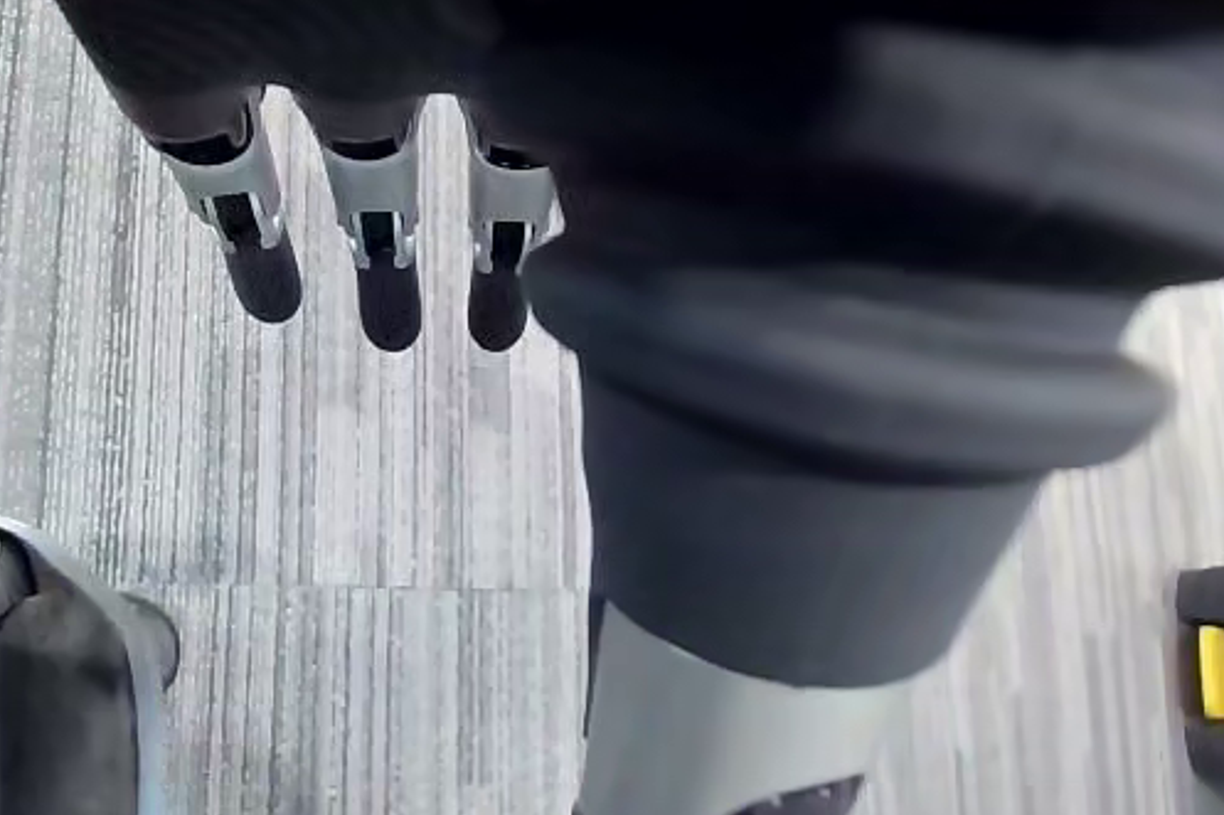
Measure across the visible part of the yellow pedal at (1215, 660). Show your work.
True span ≈ 13.4 cm
Endpoints: (1212, 625), (1221, 721)
Span in pixels = √((1221 − 1212)² + (721 − 625)²) = 96 px
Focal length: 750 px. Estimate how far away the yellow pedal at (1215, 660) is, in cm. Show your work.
Distance from the camera = focal length × true span ÷ span in pixels = 750 × 13.4 ÷ 96 = 104.7 cm
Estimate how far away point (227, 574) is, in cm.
43.0
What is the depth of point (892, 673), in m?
0.079
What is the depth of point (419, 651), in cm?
48.0
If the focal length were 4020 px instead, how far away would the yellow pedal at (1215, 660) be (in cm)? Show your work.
Distance from the camera = focal length × true span ÷ span in pixels = 4020 × 13.4 ÷ 96 = 561.1 cm
